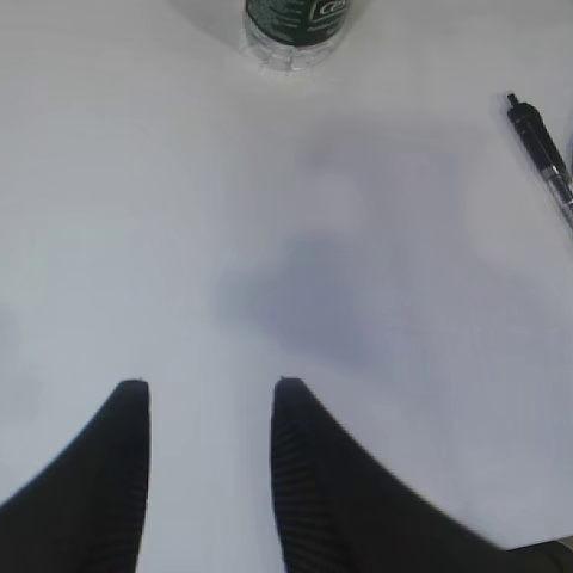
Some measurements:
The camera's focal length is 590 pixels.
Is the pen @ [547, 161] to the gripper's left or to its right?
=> My answer: right.
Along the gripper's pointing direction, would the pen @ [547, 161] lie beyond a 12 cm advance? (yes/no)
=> yes
